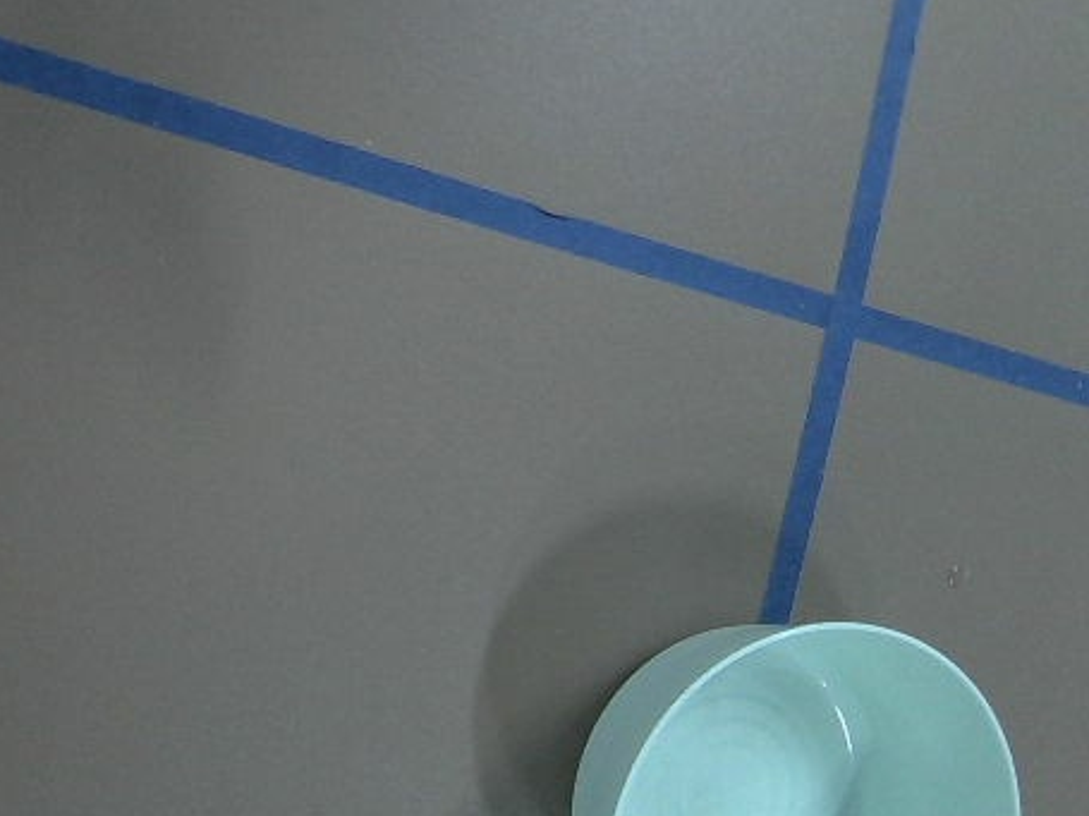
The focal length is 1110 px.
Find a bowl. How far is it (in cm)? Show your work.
Position in the image: (798, 793)
Endpoints: (575, 798), (1018, 798)
Span in the image = 1018 - 575 = 443 px
True span ≈ 11.4 cm
Distance = focal length · true span / span in the image = 1110 · 11.4 / 443 = 28.6 cm
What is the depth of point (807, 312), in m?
0.315
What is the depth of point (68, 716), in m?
0.272
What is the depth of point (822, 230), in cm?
31.6
